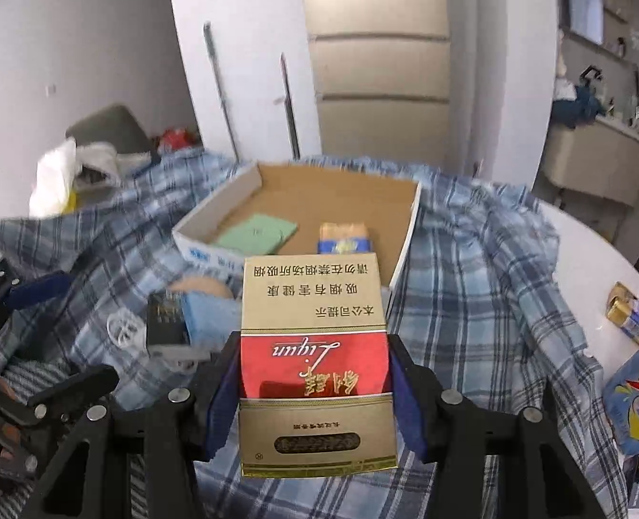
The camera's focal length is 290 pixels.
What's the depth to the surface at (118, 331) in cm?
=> 25.1 centimetres.
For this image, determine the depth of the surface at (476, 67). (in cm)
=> 112.3 centimetres.
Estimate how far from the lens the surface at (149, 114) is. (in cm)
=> 257.5 centimetres.
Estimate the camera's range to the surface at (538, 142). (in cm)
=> 94.9 centimetres.
